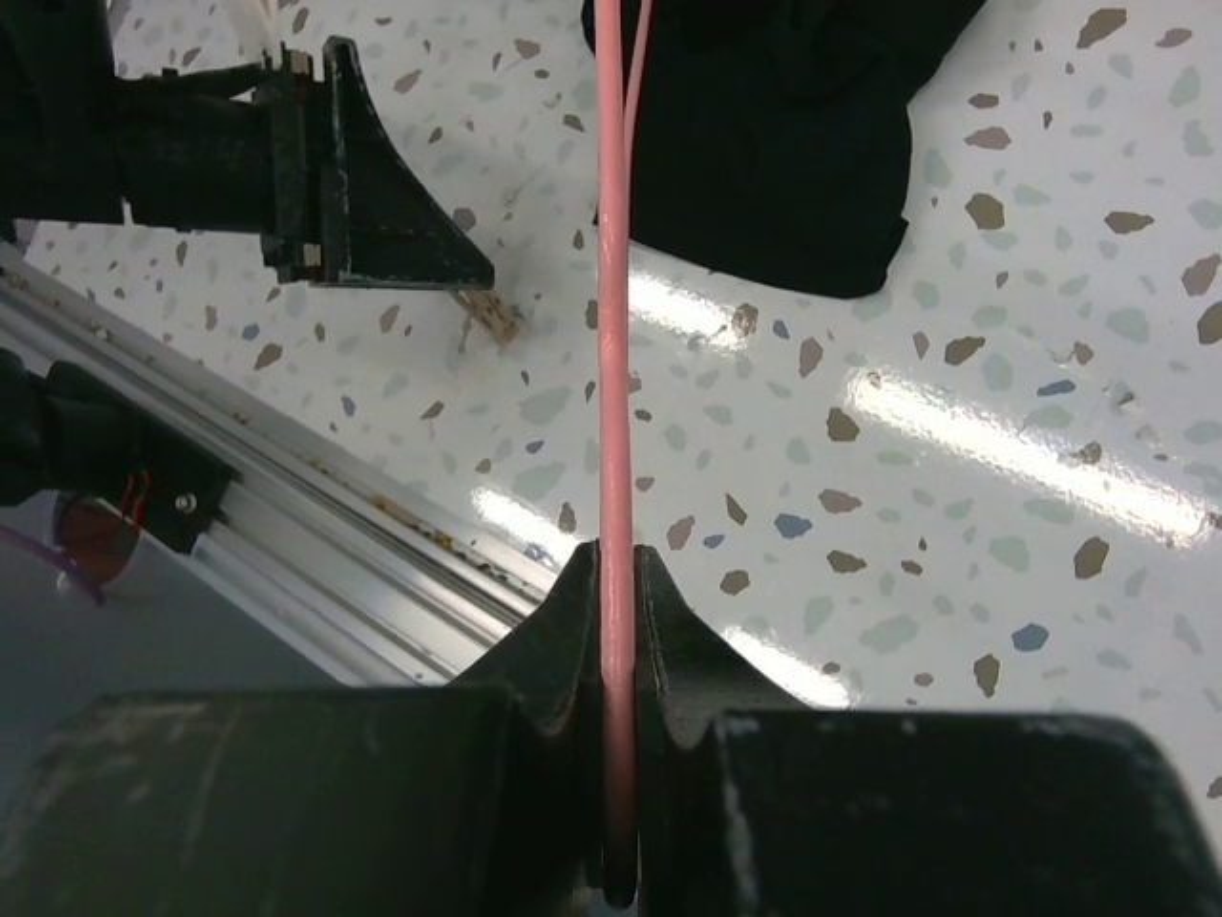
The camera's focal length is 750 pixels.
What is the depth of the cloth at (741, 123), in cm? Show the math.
True size ≈ 14.5 cm
Endpoints: (641, 109), (909, 148)
Size in pixels = sqrt((909 - 641)^2 + (148 - 109)^2) = 271 px
Depth = focal length * true size / size in pixels = 750 * 14.5 / 271 = 40.1 cm
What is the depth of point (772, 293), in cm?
40.6
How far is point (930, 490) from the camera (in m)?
0.370
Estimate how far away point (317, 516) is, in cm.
48.8
